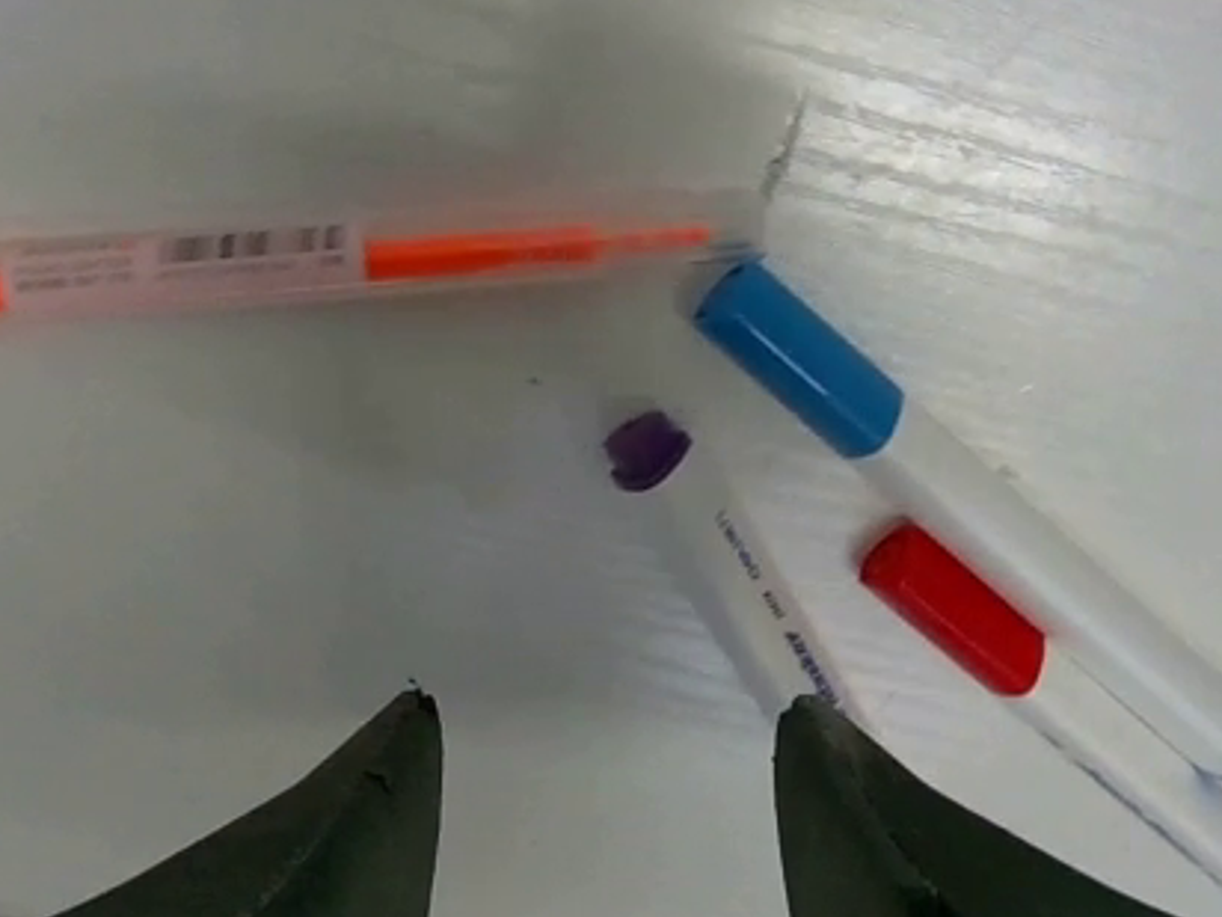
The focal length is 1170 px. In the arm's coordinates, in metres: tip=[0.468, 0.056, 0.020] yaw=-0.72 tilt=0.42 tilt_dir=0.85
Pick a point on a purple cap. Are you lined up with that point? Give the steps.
Purple cap: pixel (651, 443)
Spot straight below the gripper: (608, 585)
Gap right in the picture ≈ 0.006 m
Gap up in the picture ≈ 0.024 m
Picture right, in the arm's axes = (cos(yaw), sin(yaw)) = (cos(-0.72), sin(-0.72)) = (0.752, -0.659)
Picture up, in the arm's axes = (-sin(yaw), cos(yaw)) = (0.659, 0.752)
Move = gap right · picture right + gap up · picture up = 0.006 · (0.752, -0.659) + 0.024 · (0.659, 0.752) = (0.020, 0.014) m
Target = tip + move = (0.468, 0.056) + (0.020, 0.014) = (0.488, 0.070) m
Distance to move = √(0.020² + 0.014²) = 0.024 m
Lined up (within 0.02 m)? 0.024 ≥ 0.02, so no
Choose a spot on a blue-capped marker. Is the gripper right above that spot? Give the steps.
Blue-capped marker: pixel (763, 324)
Spot straight below the gripper: (608, 585)
Gap right in the picture ≈ 0.021 m
Gap up in the picture ≈ 0.043 m
Picture right, in the arm's axes = (cos(yaw), sin(yaw)) = (cos(-0.72), sin(-0.72)) = (0.752, -0.659)
Picture up, in the arm's axes = (-sin(yaw), cos(yaw)) = (0.659, 0.752)
Move = gap right · picture right + gap up · picture up = 0.021 · (0.752, -0.659) + 0.043 · (0.659, 0.752) = (0.044, 0.018) m
Target = tip + move = (0.468, 0.056) + (0.044, 0.018) = (0.512, 0.074) m
Distance to move = √(0.044² + 0.018²) = 0.048 m
Lined up (within 0.02 m)? 0.048 ≥ 0.02, so no
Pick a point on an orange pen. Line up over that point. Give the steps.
Orange pen: pixel (223, 262)
Spot straight below the gripper: (608, 585)
Gap right in the picture ≈ -0.053 m
Gap up in the picture ≈ 0.051 m
Picture right, in the arm's axes = (cos(yaw), sin(yaw)) = (cos(-0.72), sin(-0.72)) = (0.752, -0.659)
Picture up, in the arm's axes = (-sin(yaw), cos(yaw)) = (0.659, 0.752)
Move = gap right · picture right + gap up · picture up = -0.053 · (0.752, -0.659) + 0.051 · (0.659, 0.752) = (-0.006, 0.073) m
Target = tip + move = (0.468, 0.056) + (-0.006, 0.073) = (0.462, 0.129) m
Distance to move = √((-0.006)² + 0.073²) = 0.073 m
Already lined up (within 0.02 m)? 0.073 ≥ 0.02, so no
